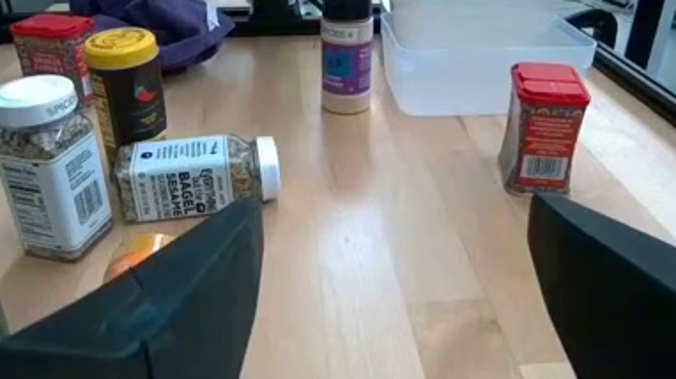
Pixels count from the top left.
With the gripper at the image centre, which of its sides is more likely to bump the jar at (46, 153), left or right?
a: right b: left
b

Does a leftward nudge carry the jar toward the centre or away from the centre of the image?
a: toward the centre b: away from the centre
b

